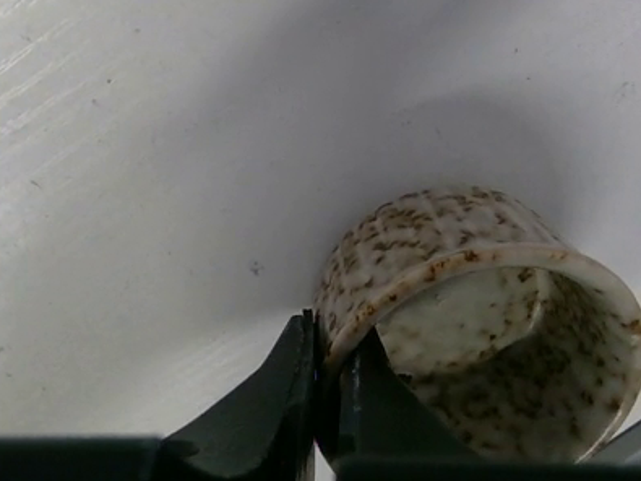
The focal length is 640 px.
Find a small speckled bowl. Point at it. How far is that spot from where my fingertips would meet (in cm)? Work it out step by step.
Where the fingertips would meet: pixel (337, 330), depth ≈ 14.9 cm
Small speckled bowl: pixel (507, 330), depth ≈ 16.8 cm
Forward = object depth - fingertip depth = 16.8 - 14.9 = 1.9 cm
Right of the fingertips ≈ 4.4 cm
Down from the fingertips ≈ 0.2 cm
Distance = √(forward² + right² + down²) = √(1.9² + 4.4² + 0.2²) = 4.8 cm
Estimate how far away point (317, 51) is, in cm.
12.9
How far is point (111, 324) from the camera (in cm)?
14.5
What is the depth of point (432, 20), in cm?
13.3
